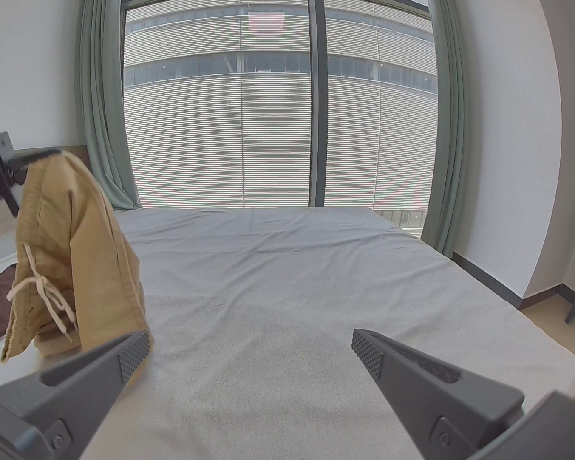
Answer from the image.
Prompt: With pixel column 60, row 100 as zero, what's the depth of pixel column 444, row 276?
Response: -0.12 m

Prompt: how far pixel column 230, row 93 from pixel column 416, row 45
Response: 1.49 m

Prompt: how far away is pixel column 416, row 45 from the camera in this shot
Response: 1.27 m

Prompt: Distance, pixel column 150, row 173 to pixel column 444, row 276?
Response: 1.73 m

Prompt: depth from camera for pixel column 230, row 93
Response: 1.30 m

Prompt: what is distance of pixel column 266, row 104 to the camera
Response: 1.37 m

